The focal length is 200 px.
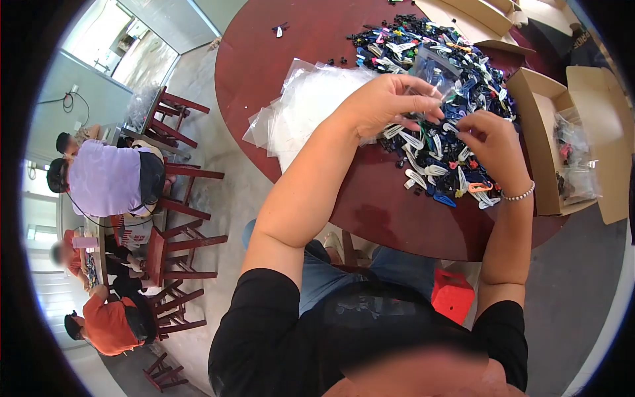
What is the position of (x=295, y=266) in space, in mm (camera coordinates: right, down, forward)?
(-58, 100, 289)

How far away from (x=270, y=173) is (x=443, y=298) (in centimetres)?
93.5

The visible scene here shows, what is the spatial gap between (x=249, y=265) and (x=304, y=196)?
4.99 inches

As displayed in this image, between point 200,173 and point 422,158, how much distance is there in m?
1.342

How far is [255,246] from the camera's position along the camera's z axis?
0.909 ft

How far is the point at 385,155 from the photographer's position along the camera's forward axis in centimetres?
32.7

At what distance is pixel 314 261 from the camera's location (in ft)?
2.109

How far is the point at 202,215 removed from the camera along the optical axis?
1.272m

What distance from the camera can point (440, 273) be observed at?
3.177 feet

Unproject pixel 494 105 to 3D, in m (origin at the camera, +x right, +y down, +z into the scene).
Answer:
(0.319, -0.187, 0.281)

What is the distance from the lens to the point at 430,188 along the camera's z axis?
31.1cm

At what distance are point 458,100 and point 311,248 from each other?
28.58 inches

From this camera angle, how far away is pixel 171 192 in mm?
1227

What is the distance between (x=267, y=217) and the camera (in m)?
0.279

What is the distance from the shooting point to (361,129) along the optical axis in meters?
0.242

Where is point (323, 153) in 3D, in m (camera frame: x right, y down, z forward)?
(-0.015, -0.056, 0.249)
